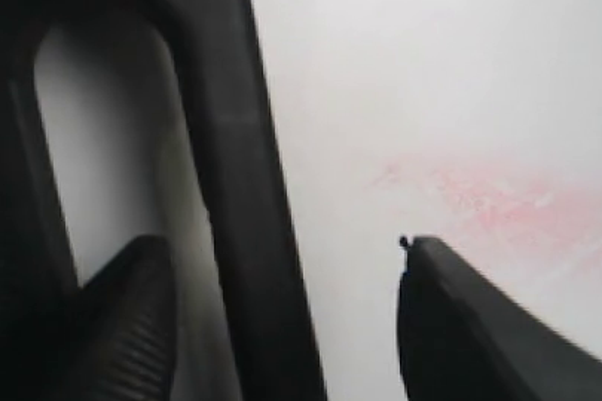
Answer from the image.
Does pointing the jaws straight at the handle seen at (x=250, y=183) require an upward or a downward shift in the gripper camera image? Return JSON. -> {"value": "up"}
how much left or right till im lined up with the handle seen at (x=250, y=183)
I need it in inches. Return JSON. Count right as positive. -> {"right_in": -0.2}
